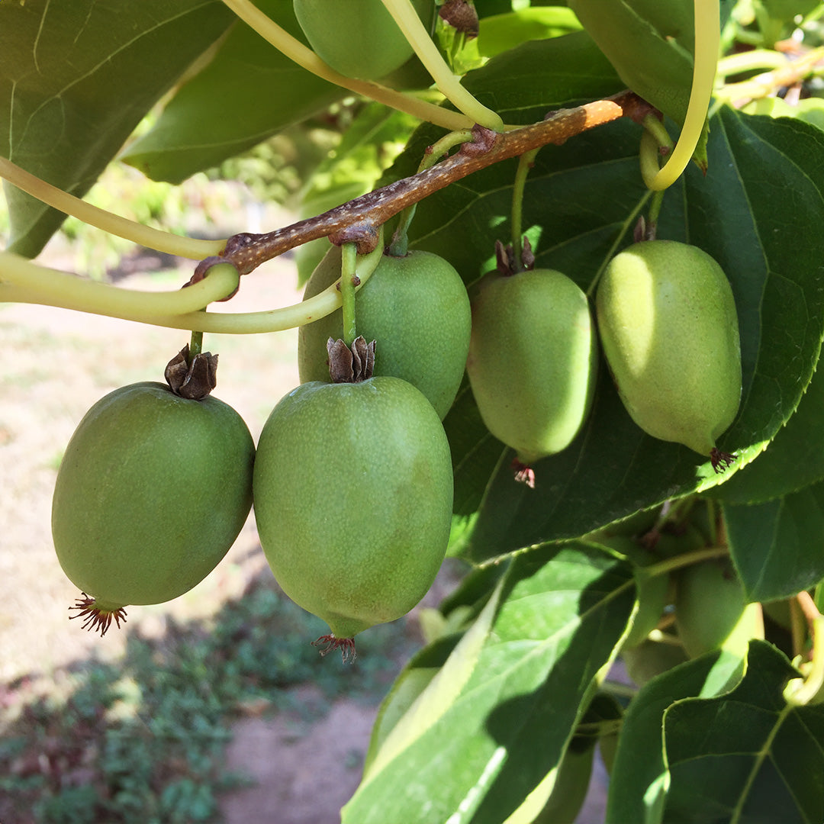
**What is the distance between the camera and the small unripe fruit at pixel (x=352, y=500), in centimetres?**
14.4 centimetres.

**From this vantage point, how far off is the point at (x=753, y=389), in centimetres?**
18.6 centimetres.

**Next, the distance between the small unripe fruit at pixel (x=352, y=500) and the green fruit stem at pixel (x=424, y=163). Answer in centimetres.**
4.5 centimetres.

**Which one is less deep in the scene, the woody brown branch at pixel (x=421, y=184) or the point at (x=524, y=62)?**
The woody brown branch at pixel (x=421, y=184).

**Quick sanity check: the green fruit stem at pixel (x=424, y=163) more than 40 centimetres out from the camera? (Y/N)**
N.

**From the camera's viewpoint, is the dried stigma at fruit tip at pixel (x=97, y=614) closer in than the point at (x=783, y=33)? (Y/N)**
Y.

